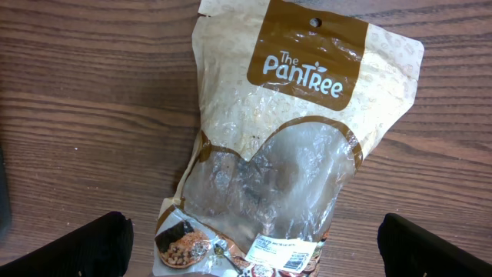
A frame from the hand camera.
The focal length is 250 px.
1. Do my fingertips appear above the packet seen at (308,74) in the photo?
Nope.
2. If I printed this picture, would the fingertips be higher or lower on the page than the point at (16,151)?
The fingertips are lower in the picture.
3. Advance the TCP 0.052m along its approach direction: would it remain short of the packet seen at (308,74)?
yep
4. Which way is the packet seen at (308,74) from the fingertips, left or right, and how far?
Around 3.9cm right.
